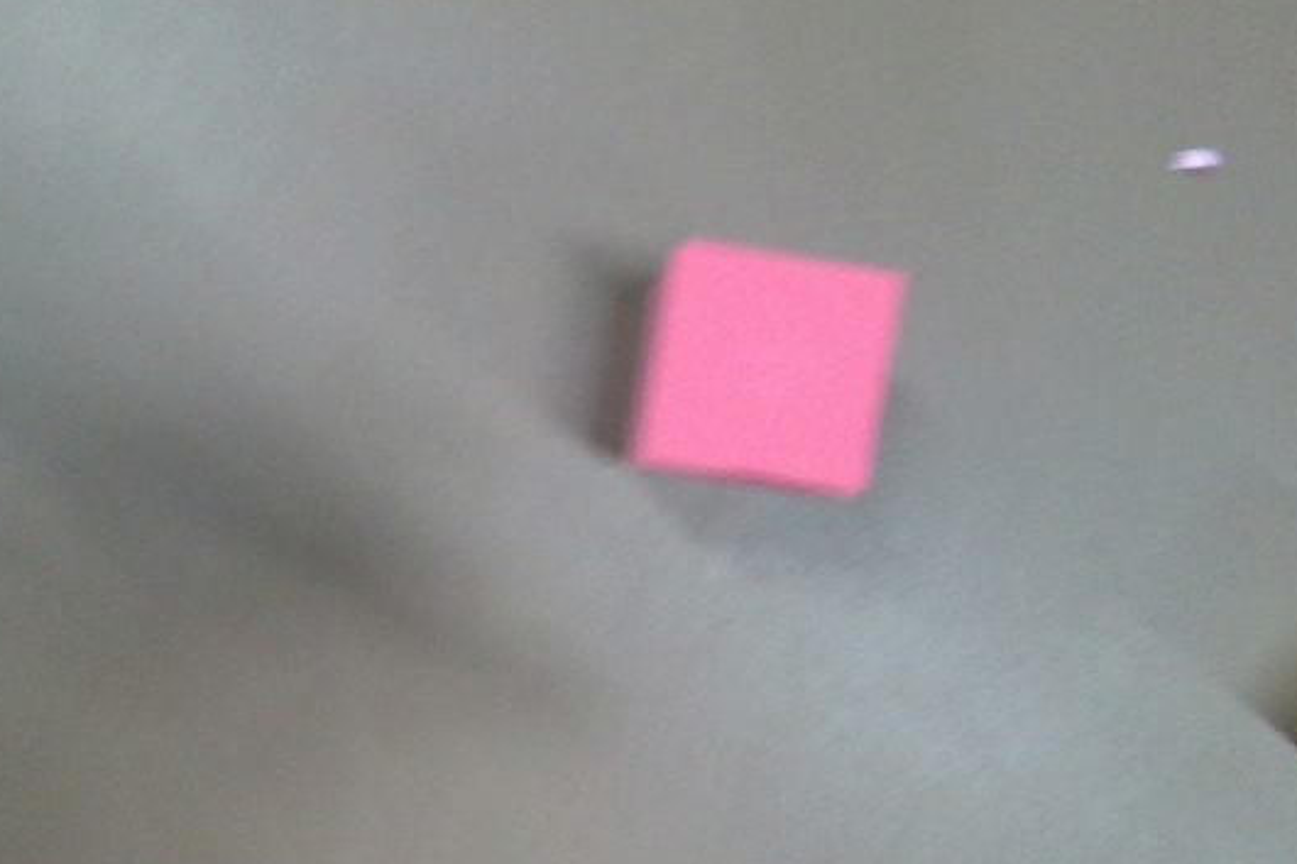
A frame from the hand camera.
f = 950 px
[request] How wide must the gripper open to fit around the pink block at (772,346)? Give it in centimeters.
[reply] Around 6.2 cm across.
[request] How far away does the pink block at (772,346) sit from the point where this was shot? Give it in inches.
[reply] That's 9.7 in.
